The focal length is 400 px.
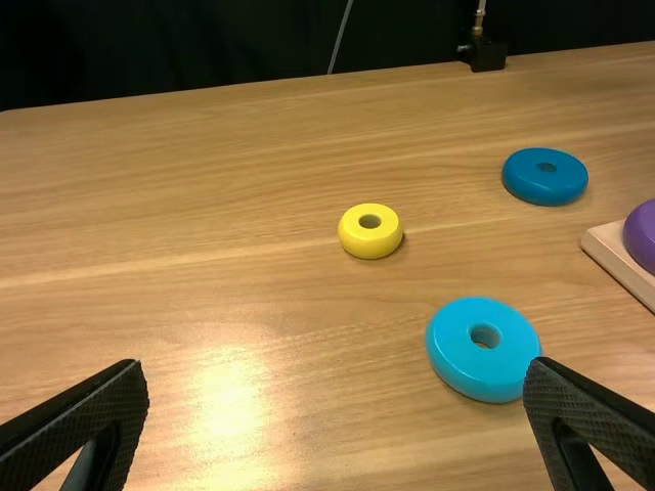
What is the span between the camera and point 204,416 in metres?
0.215

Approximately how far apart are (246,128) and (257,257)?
218 mm

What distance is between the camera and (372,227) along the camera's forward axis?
305 mm

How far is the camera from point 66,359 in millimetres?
247

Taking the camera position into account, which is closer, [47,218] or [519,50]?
[47,218]

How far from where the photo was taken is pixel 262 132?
454 mm

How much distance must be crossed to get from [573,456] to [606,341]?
0.682ft

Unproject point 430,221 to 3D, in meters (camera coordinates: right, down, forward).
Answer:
(0.080, -0.018, 0.324)

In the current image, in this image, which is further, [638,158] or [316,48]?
[316,48]

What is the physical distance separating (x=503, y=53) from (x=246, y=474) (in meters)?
0.573

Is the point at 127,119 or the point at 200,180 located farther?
the point at 127,119

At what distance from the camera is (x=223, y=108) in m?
0.508

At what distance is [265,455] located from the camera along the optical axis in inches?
7.82

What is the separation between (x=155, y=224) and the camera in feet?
1.121

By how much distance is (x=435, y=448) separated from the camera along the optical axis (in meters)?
0.196

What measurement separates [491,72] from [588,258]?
35.9cm

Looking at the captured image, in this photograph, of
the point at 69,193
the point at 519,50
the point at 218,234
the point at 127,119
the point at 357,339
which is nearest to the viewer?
the point at 357,339

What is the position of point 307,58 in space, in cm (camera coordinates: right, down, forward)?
(-3.4, -26.8, 57.8)

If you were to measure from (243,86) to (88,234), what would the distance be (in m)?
0.319

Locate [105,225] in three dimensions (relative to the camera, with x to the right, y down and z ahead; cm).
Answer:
(-19.6, -1.6, 34.6)

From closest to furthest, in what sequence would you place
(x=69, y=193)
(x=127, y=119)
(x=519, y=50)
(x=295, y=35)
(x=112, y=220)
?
(x=112, y=220) < (x=69, y=193) < (x=127, y=119) < (x=295, y=35) < (x=519, y=50)

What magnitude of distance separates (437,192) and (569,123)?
0.200 meters

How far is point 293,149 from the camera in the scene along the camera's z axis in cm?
42.1
